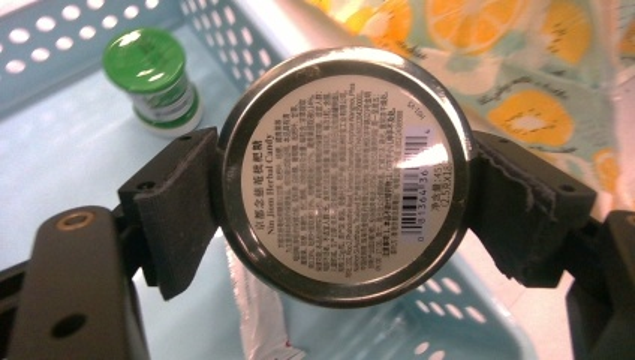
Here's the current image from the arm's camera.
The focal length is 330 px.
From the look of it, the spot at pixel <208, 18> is 0.189 meters from the camera.
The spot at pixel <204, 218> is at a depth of 0.079 meters.
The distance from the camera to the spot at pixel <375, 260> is 0.079 meters.
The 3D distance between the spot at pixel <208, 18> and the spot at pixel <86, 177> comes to 0.122 meters.
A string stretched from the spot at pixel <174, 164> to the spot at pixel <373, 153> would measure 0.045 meters.
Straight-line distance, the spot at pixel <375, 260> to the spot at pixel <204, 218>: 0.043 meters.
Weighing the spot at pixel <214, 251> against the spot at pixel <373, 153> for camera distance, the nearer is the spot at pixel <373, 153>.
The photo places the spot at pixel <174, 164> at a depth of 0.071 meters.
